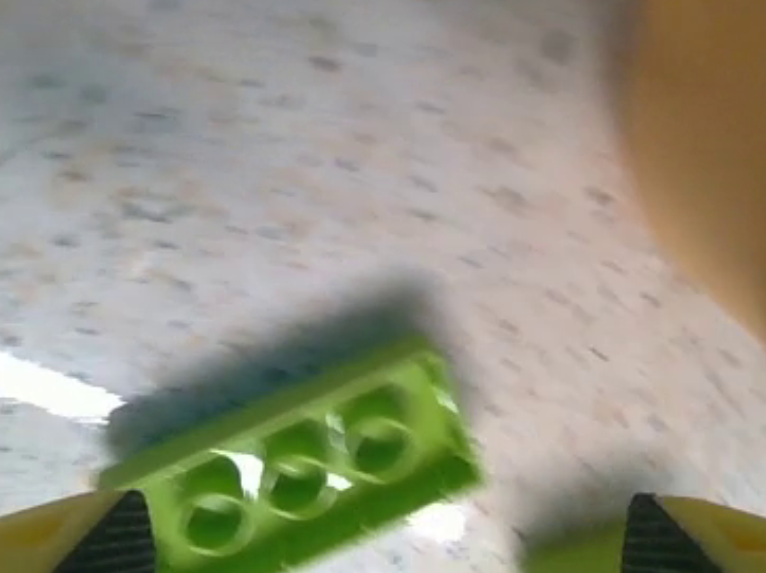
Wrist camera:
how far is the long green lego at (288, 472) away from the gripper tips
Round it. ~0.06 m
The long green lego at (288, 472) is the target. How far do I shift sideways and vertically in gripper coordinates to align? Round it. left by 0.02 m, down by 0.04 m
